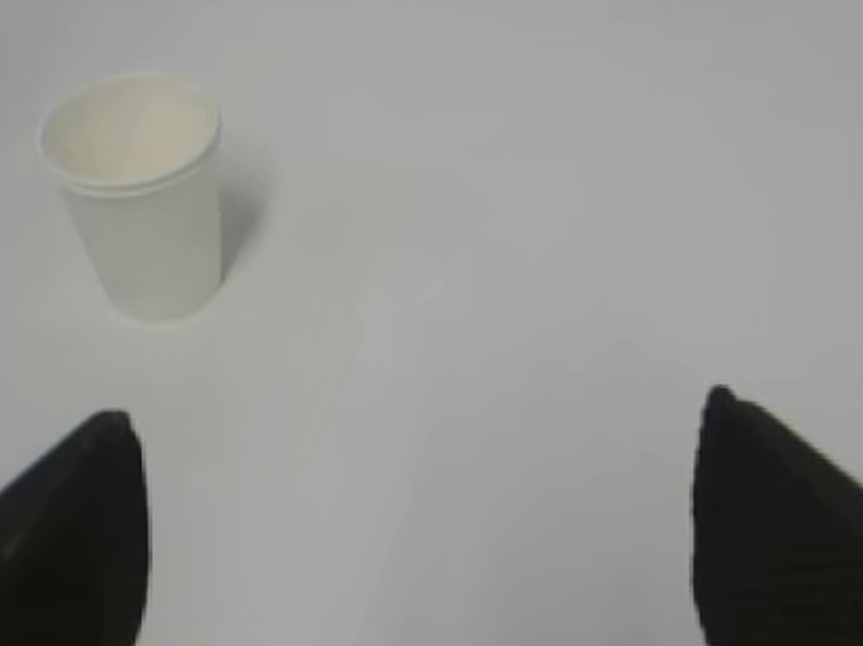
[INFO] the cup at (129, 149) actual length: 4 in
